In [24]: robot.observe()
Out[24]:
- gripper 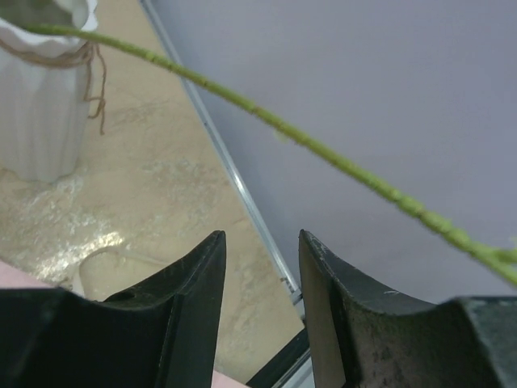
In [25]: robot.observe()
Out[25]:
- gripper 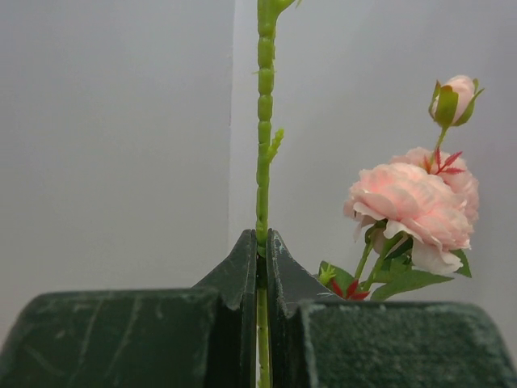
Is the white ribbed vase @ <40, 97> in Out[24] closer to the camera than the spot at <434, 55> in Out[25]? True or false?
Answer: true
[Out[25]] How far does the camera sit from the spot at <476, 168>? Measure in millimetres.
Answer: 314
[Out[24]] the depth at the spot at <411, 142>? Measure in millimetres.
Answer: 353
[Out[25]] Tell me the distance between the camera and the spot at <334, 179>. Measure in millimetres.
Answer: 430
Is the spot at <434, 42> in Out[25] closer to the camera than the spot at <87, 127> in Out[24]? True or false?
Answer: true
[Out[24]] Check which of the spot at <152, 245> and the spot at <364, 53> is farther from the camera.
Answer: spot at <152, 245>
